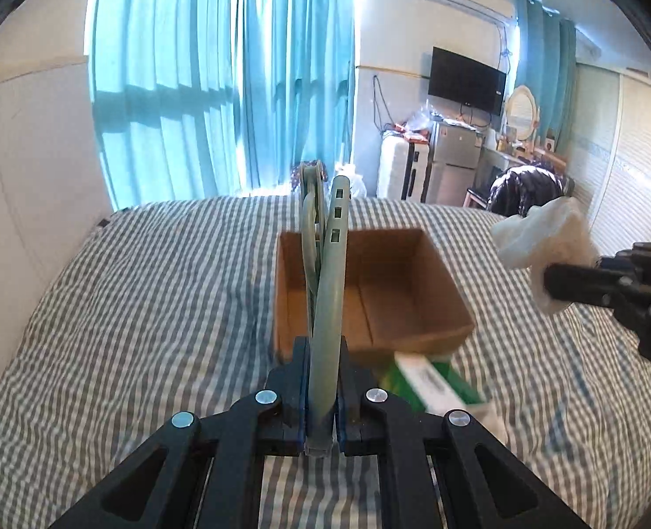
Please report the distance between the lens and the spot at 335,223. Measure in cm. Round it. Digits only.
11
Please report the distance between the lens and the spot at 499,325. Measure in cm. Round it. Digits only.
38
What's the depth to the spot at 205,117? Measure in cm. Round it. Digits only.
125
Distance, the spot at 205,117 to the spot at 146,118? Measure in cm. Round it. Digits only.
56
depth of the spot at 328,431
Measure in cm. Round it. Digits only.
7
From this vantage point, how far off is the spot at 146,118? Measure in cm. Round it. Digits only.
75
